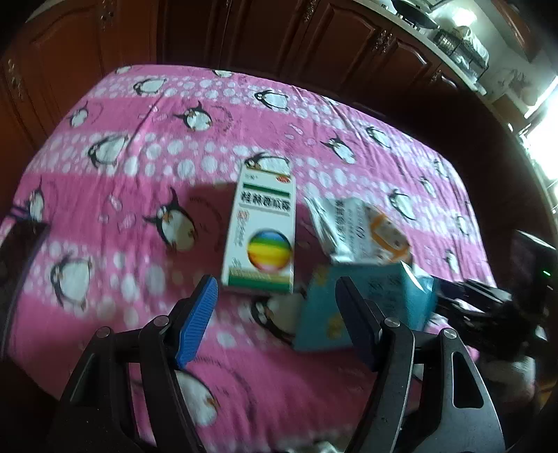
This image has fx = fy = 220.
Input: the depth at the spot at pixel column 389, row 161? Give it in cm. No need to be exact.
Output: Maybe 30 cm.
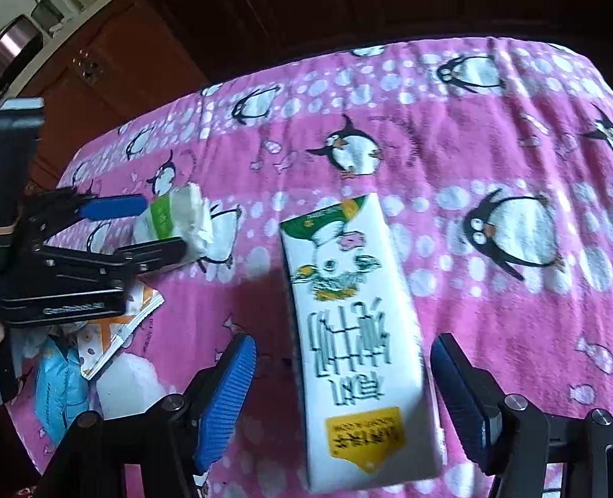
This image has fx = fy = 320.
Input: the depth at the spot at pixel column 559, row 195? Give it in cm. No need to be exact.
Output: Maybe 13 cm.
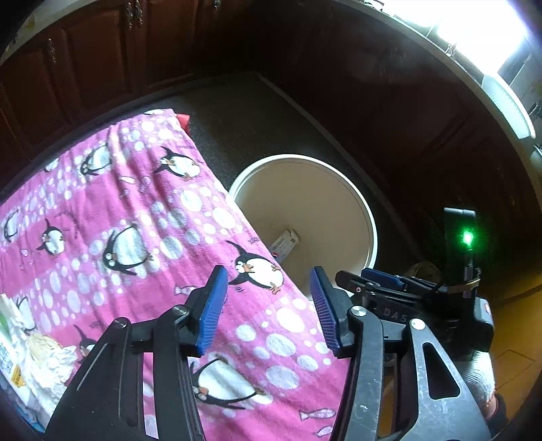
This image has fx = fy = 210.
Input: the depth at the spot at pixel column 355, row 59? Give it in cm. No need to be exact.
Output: Maybe 67 cm.
